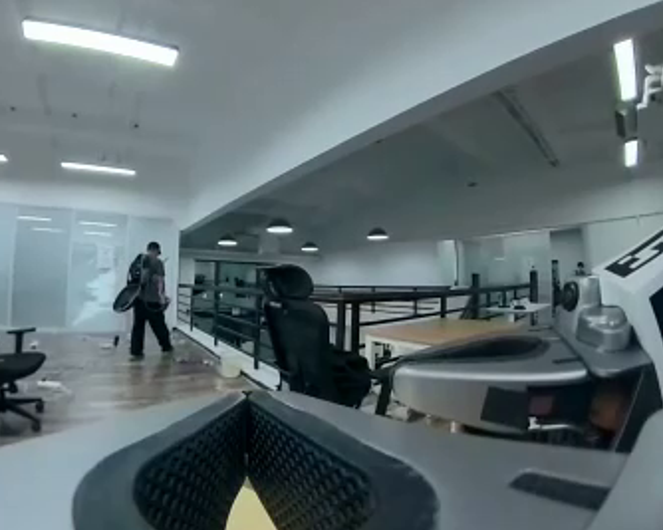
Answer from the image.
[request] For this image, determine the depth of the surface at (x=98, y=350). Report lengths in m. No need to be exact.
[reply] About 3.4m
[request] Can you tell how far the surface at (x=489, y=38) is from the camera in m? No need to be exact.
[reply] About 1.4m
[request] Say how far the surface at (x=489, y=38) is from the surface at (x=58, y=100). Report lengths in m. No need to be exact.
[reply] About 5.2m
